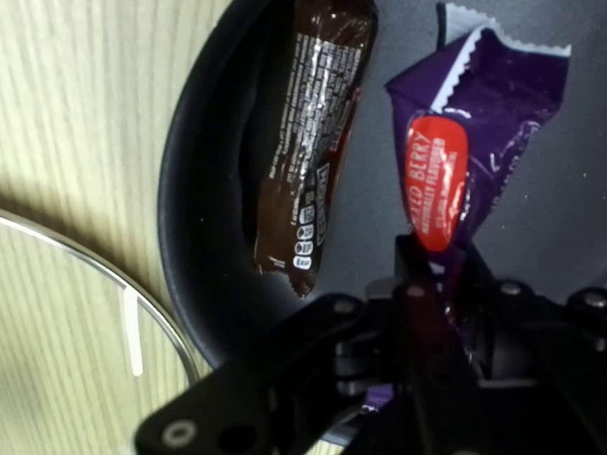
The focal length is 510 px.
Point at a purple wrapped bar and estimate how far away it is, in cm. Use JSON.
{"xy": [483, 100], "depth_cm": 13.3}
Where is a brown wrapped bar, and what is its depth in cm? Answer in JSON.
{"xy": [313, 143], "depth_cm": 19.9}
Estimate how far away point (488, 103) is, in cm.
13.3
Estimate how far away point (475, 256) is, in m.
0.150
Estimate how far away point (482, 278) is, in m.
0.138
